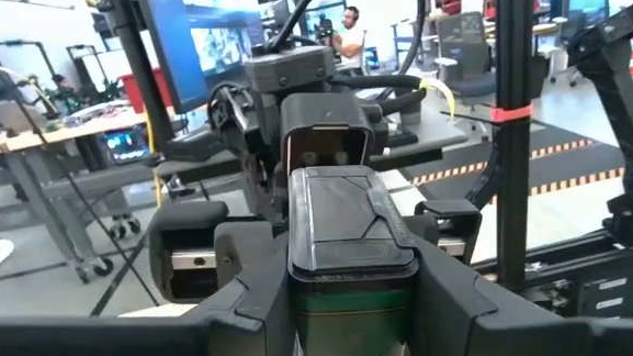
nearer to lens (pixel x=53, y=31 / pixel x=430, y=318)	pixel x=430, y=318
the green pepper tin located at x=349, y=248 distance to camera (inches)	3.3
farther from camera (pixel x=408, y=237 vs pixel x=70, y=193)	pixel x=70, y=193
